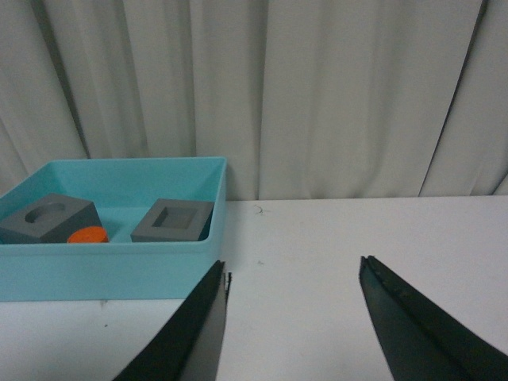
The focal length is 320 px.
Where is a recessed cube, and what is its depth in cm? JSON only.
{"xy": [173, 220], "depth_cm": 45.2}
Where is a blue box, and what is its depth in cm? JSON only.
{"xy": [121, 269], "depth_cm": 38.1}
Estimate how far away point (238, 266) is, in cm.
47.3
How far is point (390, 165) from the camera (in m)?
0.588
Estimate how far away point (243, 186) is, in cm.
61.2
